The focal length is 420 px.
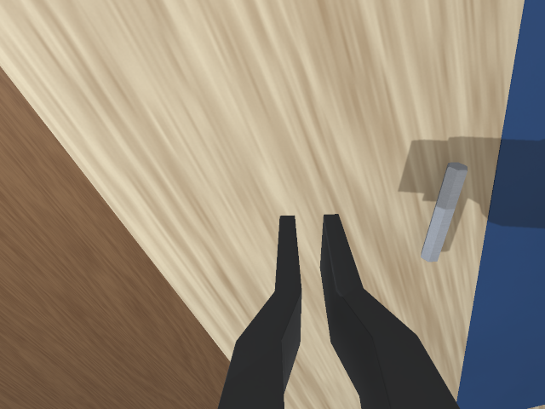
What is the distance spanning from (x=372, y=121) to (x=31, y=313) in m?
1.476

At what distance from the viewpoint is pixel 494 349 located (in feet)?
0.832

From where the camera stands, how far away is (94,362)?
1.503m

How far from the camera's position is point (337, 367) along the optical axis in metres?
0.240

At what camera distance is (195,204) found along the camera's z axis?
16.4cm

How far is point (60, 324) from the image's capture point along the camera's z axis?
1374 millimetres

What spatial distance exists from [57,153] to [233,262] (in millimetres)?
1023

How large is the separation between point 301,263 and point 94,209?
1088 millimetres

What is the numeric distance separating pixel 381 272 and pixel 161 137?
0.121m

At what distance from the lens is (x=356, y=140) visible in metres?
0.159

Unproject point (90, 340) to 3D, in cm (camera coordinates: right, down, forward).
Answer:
(-62.8, 46.9, 143.7)

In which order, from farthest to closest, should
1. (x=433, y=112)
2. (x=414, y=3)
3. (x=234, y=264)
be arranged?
(x=234, y=264) → (x=433, y=112) → (x=414, y=3)

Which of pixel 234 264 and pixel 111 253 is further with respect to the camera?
pixel 111 253

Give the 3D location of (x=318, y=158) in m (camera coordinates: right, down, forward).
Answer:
(0.018, -0.018, 0.161)

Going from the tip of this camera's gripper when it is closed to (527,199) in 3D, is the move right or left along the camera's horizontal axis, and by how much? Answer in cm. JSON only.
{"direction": "right", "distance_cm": 10.5}

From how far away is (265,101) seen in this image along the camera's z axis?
0.145m

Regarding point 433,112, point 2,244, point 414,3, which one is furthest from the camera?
point 2,244

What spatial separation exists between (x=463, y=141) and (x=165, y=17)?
0.394ft

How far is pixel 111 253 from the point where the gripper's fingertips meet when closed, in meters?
1.234

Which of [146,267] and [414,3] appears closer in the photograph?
[414,3]

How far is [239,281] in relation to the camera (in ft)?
0.626

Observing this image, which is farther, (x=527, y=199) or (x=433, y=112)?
(x=527, y=199)

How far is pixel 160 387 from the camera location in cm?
164.1

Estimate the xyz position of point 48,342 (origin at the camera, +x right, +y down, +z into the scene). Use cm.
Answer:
(-75.9, 47.0, 141.3)

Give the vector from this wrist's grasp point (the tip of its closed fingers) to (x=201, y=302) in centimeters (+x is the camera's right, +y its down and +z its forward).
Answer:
(-4.4, 3.4, 7.1)

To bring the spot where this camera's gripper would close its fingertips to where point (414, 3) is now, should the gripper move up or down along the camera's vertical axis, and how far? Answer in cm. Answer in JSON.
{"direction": "up", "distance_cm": 7.6}

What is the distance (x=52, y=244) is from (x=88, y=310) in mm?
285
